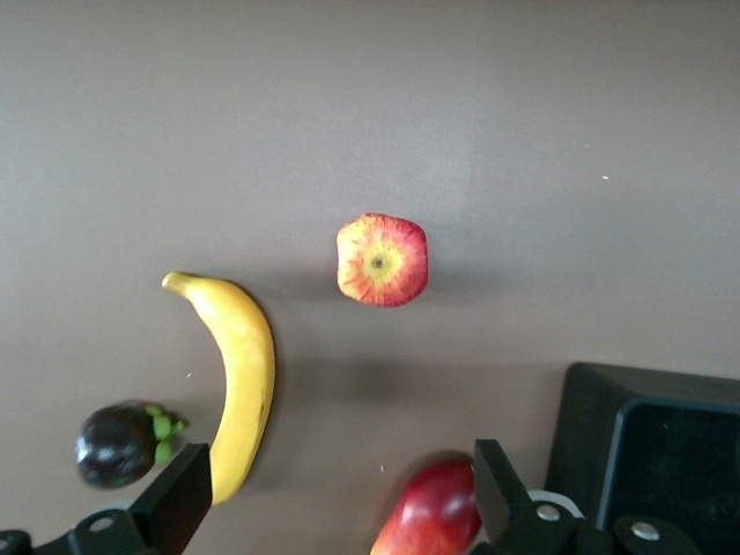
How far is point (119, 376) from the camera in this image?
37.2 centimetres

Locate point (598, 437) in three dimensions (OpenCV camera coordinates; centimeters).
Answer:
(14.8, 10.2, 29.3)

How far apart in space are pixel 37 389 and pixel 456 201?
381 mm

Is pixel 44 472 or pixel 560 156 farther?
pixel 44 472

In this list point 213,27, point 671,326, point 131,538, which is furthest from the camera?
point 671,326

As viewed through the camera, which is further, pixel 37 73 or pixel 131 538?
pixel 37 73

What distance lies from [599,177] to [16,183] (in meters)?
0.460

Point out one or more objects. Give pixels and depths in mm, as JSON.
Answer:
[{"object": "dark mangosteen", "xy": [119, 442], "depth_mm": 329}]

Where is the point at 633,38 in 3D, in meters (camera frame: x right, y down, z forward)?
(0.195, -0.184, 0.334)

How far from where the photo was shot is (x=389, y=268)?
0.299 metres

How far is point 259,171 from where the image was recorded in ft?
1.148

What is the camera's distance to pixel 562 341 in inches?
14.33

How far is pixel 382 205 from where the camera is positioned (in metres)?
0.352

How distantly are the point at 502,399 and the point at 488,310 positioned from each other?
76 mm

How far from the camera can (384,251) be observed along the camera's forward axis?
29.7 cm

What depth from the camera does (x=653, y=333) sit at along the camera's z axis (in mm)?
362

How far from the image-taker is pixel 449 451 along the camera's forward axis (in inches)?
14.80

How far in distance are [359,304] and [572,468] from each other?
0.659 ft
